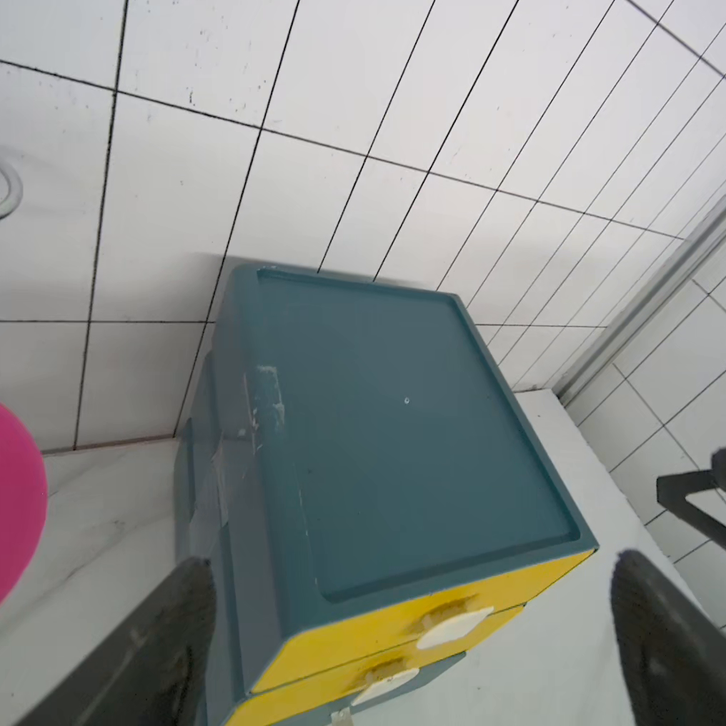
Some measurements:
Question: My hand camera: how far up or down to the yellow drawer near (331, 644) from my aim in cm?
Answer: Down: 12.5 centimeters.

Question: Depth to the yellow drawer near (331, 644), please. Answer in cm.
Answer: Roughly 20.2 centimeters.

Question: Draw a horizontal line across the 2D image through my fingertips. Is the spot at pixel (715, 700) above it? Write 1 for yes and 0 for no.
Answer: 0.

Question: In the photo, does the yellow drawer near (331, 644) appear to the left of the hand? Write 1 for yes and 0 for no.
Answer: 1

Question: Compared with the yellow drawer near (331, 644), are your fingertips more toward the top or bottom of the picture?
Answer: Top.

